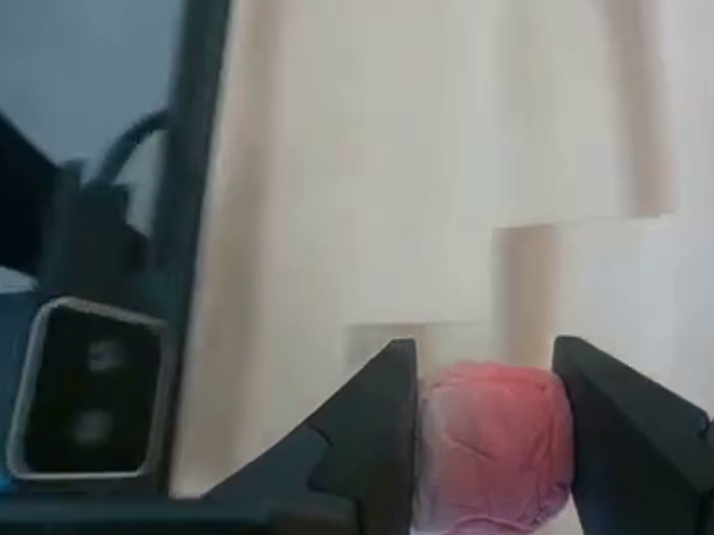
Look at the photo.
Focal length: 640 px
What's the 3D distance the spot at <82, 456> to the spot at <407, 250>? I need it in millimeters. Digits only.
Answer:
100
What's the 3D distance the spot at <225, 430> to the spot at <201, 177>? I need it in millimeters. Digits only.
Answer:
84
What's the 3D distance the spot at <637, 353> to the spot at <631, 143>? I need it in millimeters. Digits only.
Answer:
56
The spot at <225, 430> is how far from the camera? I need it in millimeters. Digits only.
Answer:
194
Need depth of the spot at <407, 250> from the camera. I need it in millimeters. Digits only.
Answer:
185
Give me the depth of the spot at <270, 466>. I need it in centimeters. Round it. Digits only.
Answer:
7
